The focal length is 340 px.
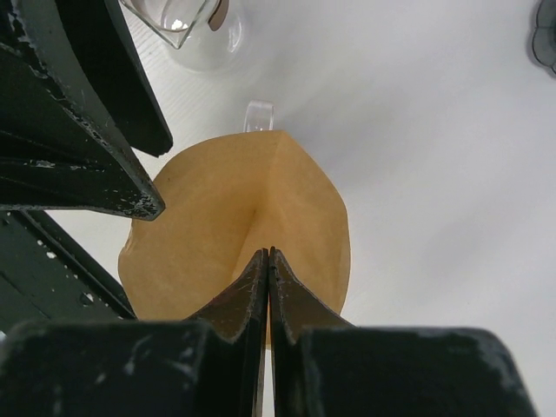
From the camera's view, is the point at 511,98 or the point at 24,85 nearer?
the point at 24,85

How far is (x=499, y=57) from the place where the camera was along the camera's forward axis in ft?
1.165

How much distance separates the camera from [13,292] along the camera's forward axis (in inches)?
15.34

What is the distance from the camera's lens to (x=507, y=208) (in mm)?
390

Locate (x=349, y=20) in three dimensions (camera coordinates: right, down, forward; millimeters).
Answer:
(73, -195, 344)

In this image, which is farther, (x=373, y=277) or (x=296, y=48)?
(x=373, y=277)

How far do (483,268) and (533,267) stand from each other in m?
0.062

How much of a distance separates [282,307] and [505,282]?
0.429m

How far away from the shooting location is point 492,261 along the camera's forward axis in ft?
1.322

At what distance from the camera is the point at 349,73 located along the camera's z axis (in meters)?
0.355

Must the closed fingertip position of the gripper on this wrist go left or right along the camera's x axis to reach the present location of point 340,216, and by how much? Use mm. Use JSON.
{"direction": "right", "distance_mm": 32}

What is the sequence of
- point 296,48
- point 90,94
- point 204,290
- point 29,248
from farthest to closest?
point 29,248 > point 296,48 > point 204,290 > point 90,94

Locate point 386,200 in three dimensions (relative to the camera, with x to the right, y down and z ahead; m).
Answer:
(0.122, -0.013, 0.384)

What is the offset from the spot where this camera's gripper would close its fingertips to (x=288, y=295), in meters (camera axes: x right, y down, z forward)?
(0.007, 0.003, -0.055)

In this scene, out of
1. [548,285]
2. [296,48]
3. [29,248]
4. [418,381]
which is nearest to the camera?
[418,381]

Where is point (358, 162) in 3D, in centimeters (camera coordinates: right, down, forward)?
(8.9, -5.3, 37.5)

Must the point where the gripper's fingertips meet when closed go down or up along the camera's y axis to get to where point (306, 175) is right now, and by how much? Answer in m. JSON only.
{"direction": "up", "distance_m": 0.036}

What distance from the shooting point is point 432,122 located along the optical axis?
36.8 centimetres

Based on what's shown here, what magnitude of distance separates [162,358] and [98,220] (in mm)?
399

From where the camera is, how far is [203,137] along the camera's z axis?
36.5 cm

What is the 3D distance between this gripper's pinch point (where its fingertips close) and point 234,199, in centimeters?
3.2

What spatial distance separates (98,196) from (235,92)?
0.260m

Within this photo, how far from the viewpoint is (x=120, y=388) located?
3.0cm

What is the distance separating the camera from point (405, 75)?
357 millimetres

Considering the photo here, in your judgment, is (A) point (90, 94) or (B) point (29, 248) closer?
(A) point (90, 94)

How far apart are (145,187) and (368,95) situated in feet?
0.977

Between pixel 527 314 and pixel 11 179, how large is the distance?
523mm
